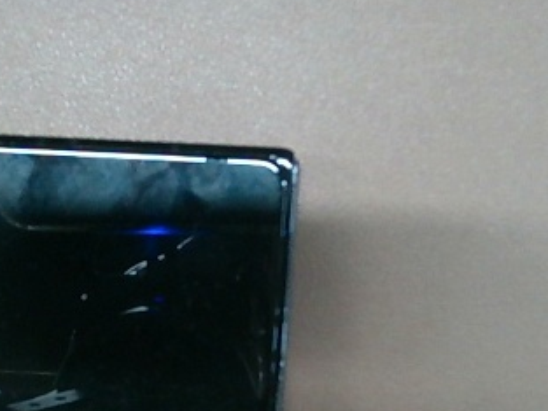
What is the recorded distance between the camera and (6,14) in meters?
0.13

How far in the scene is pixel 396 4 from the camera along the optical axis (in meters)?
0.14

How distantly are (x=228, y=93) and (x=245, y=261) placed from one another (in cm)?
3.4

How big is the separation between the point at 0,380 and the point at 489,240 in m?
0.10

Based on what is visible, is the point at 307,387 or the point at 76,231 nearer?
the point at 76,231

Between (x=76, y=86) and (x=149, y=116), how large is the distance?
1.5 cm

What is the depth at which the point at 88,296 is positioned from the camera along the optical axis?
0.12 m

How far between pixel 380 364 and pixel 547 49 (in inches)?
2.77

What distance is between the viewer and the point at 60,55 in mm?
131

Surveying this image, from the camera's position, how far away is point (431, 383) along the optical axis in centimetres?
14.5

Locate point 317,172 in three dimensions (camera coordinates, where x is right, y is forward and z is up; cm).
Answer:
(0.8, 13.9, 0.6)

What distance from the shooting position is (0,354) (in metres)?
0.12

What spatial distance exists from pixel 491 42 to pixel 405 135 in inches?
0.95

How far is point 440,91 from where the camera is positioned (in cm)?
14.2

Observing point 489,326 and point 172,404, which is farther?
point 489,326

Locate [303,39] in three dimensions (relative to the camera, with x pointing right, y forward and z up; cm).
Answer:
(0.5, 13.8, 3.2)

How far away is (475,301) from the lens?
0.15 meters

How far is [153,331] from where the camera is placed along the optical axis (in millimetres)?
124

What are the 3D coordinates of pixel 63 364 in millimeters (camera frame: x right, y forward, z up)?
(-40, 122, -30)
